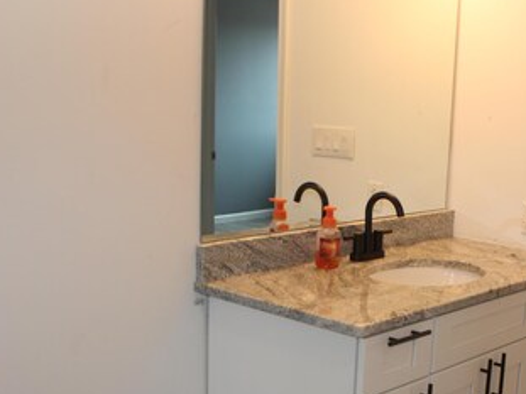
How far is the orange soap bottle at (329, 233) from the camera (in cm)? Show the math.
Opposite edges: (334, 206), (326, 270)
Real size ~ 18.8 cm
Size in pixels = sqrt((334 - 326)**2 + (270 - 206)**2) = 64 px
Focal length ~ 880 px
Distance from the camera = focal length * real size / size in pixels = 880 * 18.8 / 64 = 258.5 cm
